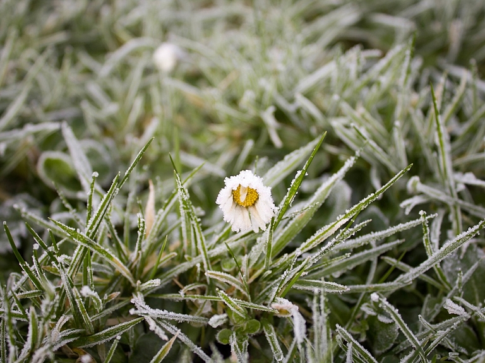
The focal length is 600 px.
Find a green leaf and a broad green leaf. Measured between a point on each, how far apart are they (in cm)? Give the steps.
Green leaf: at (297, 184), depth ≈ 17.1 cm
Broad green leaf: at (97, 250), depth ≈ 17.6 cm
Difference across the image ≈ 6.1 cm
Depth difference = 17.6 - 17.1 = 0.5 cm
Straight-line distance = √(difference across the image² + depth difference²) = √(6.1² + 0.5²) = 6.1 cm
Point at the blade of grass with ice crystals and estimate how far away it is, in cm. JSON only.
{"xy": [447, 165], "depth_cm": 20.7}
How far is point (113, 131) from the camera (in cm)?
27.7
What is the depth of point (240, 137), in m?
0.26
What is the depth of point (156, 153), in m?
0.26
